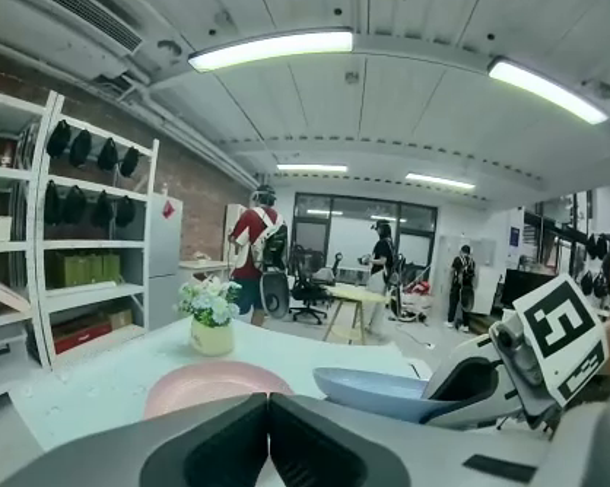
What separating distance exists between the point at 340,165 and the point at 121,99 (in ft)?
10.577

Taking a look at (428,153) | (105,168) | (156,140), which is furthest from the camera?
(428,153)

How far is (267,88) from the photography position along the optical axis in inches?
92.56

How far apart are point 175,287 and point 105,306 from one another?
2.624 feet

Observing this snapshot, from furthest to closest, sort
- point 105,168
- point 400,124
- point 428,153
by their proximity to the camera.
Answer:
point 428,153, point 400,124, point 105,168

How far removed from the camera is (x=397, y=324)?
3731 millimetres

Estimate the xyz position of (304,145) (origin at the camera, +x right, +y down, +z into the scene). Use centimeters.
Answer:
(1.8, -160.2, 355.8)

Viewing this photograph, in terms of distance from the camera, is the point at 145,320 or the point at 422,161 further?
the point at 422,161

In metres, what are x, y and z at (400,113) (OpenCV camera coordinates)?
(1.206, -1.633, 2.596)

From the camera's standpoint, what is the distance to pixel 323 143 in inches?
138.11

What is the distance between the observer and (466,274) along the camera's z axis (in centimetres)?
393.3

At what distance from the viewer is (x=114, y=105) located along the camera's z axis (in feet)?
5.745

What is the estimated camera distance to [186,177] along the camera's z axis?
10.258 feet

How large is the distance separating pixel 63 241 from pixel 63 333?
0.776m

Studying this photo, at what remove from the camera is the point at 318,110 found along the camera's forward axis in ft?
9.096

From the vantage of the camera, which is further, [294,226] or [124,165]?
[294,226]

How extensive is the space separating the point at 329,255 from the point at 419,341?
109.00 inches

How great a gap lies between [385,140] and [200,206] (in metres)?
3.159

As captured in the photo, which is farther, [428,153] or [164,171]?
[428,153]

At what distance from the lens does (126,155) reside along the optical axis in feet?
4.642

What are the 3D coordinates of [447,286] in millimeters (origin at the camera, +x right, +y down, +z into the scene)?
(3067, 812, 4402)

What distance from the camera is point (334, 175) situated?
5.176m

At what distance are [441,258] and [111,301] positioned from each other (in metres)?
5.833
